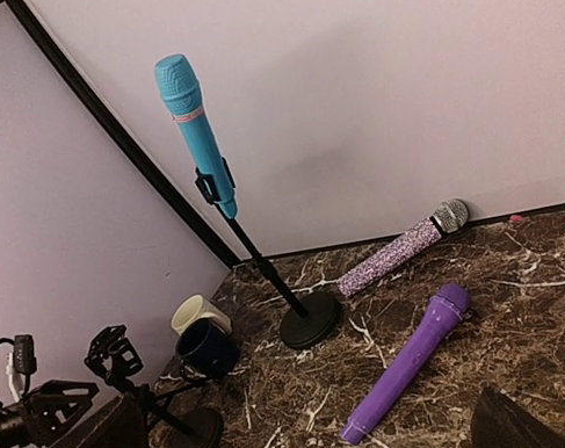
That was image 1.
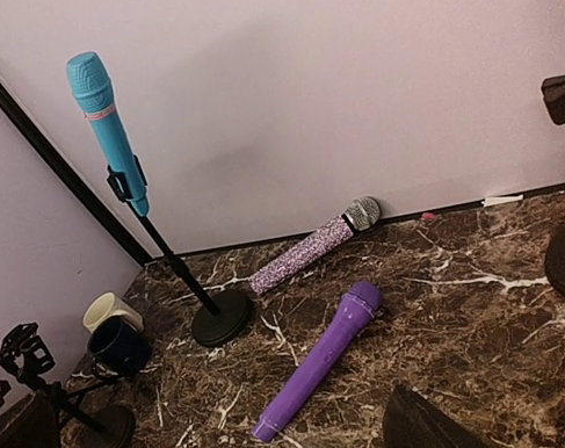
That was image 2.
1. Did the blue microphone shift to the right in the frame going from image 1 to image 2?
no
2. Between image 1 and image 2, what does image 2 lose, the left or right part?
left
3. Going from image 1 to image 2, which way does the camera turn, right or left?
right
